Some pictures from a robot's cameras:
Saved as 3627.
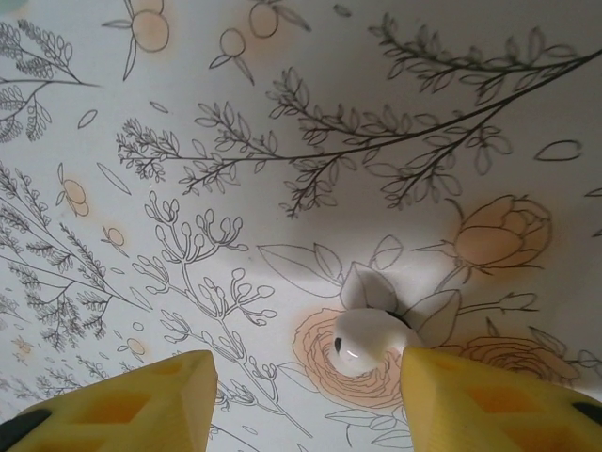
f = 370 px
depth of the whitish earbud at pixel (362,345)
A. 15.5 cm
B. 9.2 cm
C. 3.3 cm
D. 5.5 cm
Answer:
B. 9.2 cm
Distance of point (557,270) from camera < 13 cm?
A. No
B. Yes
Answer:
B. Yes
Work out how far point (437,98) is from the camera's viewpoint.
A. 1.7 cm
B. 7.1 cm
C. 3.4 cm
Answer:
B. 7.1 cm
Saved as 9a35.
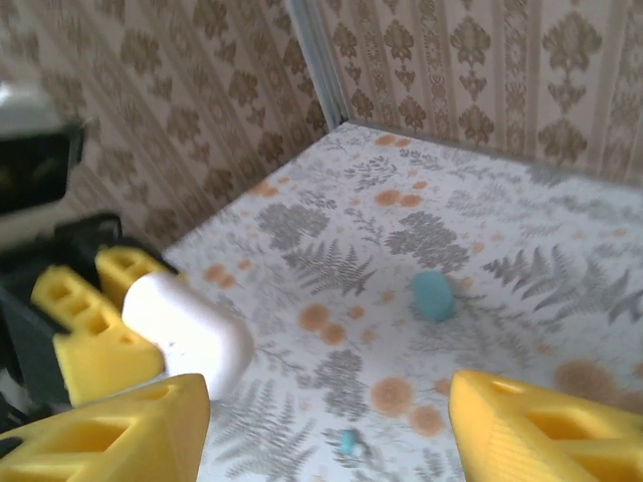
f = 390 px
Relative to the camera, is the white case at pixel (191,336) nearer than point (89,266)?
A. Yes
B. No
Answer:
A. Yes
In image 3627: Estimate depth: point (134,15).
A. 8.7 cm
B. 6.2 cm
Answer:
A. 8.7 cm
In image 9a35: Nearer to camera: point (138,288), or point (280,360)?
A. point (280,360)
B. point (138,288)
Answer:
B. point (138,288)
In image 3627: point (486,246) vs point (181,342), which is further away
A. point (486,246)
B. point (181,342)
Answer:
B. point (181,342)
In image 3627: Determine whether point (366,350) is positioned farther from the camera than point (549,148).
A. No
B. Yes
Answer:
B. Yes
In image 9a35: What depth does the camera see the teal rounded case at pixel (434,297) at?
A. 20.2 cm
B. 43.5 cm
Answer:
B. 43.5 cm
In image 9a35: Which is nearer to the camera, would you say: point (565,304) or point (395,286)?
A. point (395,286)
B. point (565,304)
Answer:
B. point (565,304)
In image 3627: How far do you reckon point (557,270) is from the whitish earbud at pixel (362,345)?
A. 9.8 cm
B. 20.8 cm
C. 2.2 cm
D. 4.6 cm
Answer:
D. 4.6 cm
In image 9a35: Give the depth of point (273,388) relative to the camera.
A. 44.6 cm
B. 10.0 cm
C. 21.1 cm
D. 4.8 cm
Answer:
A. 44.6 cm
